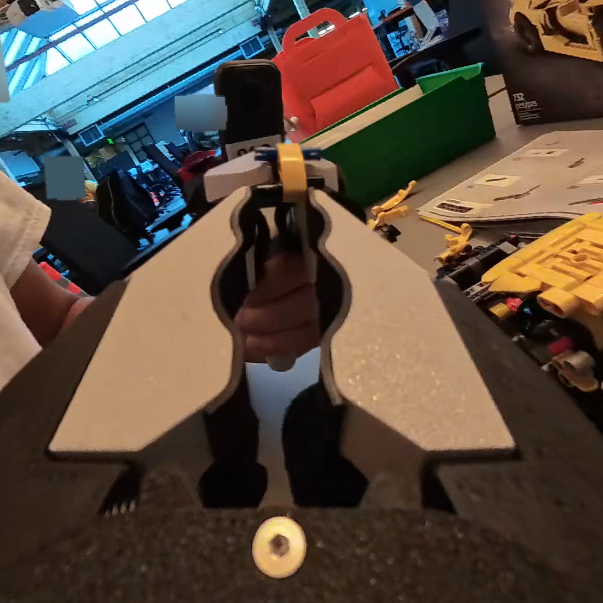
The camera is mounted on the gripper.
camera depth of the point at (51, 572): 5.1 cm
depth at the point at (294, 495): 25.6 cm
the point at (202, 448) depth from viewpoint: 7.3 cm
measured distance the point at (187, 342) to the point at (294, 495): 19.9 cm
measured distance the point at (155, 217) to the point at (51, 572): 449.9 cm
